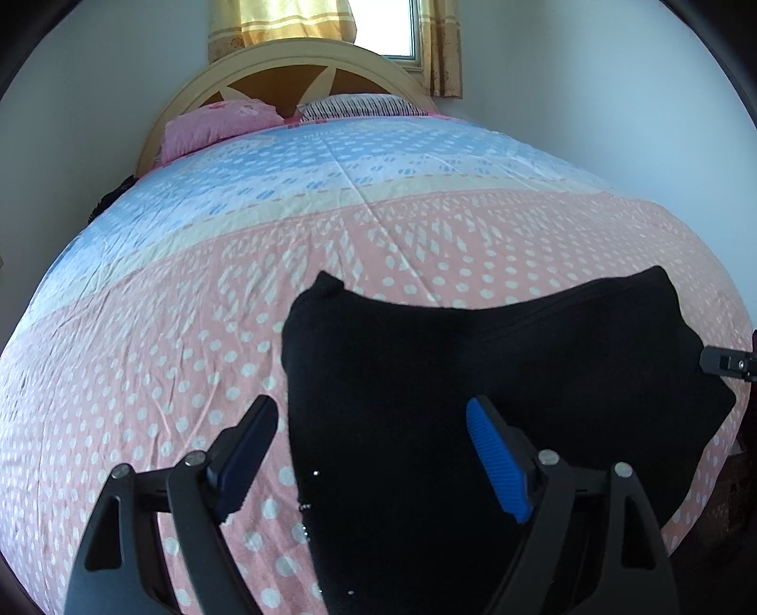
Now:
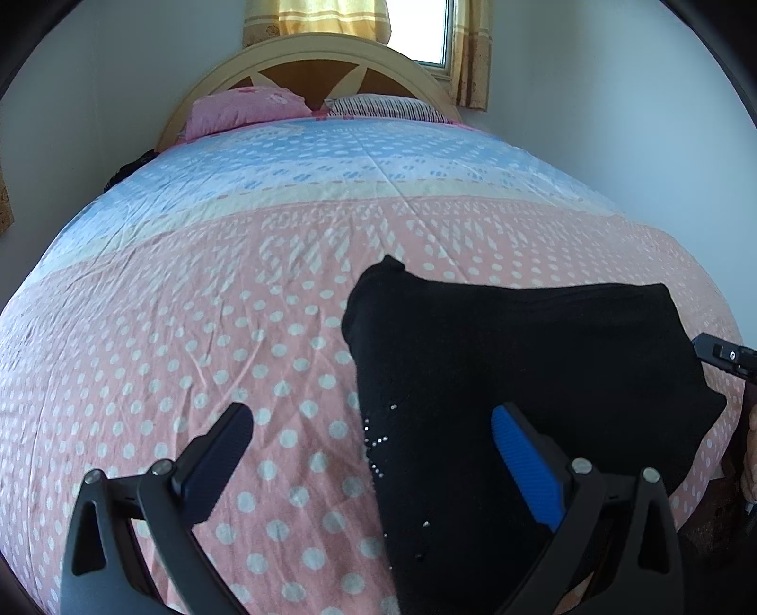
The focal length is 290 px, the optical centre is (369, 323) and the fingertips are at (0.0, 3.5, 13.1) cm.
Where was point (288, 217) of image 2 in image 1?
[247, 242]
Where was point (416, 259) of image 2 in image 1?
[375, 275]
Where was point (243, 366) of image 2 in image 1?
[201, 412]
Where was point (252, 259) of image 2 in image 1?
[211, 293]
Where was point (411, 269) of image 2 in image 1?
[366, 288]
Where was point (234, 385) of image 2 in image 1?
[193, 433]
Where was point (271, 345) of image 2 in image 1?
[226, 389]
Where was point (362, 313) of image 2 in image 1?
[294, 347]
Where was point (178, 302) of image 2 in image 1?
[145, 346]
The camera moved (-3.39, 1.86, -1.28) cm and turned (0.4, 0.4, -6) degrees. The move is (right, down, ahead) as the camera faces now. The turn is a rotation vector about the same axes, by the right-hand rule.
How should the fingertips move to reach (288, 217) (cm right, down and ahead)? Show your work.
Match in image 1: (247, 242)
Lens distortion: too large to triangulate
Depth by eye ≈ 29.9 cm
Right of the camera ≈ -9.1 cm
Down from the camera ≈ -11.8 cm
Offset = (right, down, depth) − fingertips = (-9.1, -11.8, 29.9) − (0.0, 3.5, 13.1) = (-9.1, -15.3, 16.8) cm
Is that point where the fingertips would close? no
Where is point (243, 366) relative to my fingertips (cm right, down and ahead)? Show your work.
Match in image 1: (201, 412)
Lens distortion: too large to triangulate
Depth by eye ≈ 16.2 cm
Right of the camera ≈ -7.6 cm
Down from the camera ≈ 2.6 cm
Offset = (right, down, depth) − fingertips = (-7.6, 2.6, 16.2) − (0.0, 3.5, 13.1) = (-7.6, -0.9, 3.1) cm
Is that point where the fingertips would close? no
